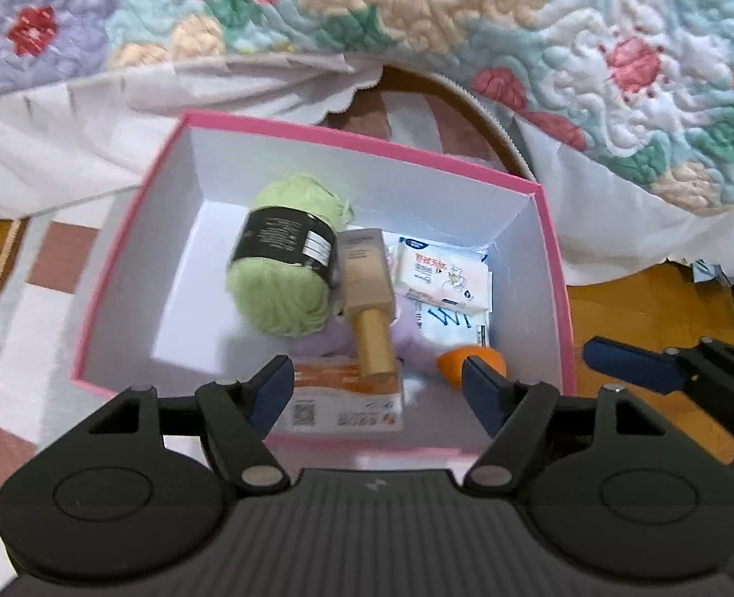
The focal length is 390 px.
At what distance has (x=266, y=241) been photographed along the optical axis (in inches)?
9.86

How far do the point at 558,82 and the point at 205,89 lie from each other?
0.930 feet

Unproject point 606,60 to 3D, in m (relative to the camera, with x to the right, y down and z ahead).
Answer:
(0.156, -0.151, 0.182)

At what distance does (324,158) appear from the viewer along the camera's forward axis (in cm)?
27.6

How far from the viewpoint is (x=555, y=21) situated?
171 millimetres

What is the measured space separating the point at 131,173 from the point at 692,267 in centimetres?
72.8

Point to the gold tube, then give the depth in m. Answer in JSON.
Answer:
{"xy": [372, 335], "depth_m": 0.245}

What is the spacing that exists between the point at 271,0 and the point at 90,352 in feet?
0.86

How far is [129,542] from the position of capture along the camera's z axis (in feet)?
0.14

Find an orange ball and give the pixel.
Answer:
(453, 365)

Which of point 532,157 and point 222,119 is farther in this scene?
point 532,157

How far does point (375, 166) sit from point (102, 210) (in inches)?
10.35

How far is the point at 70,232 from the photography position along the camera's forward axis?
28.8 centimetres

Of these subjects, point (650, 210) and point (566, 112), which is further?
point (650, 210)

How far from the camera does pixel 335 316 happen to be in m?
0.28

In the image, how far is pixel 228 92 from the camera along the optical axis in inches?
11.62

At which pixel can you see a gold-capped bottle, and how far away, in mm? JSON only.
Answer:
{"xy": [370, 288], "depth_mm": 254}

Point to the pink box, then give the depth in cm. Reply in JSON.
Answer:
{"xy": [553, 274], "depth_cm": 25.3}

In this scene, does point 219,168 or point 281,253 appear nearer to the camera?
point 281,253

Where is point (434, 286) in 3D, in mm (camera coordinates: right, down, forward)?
(51, -9, 292)

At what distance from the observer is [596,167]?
0.856 feet
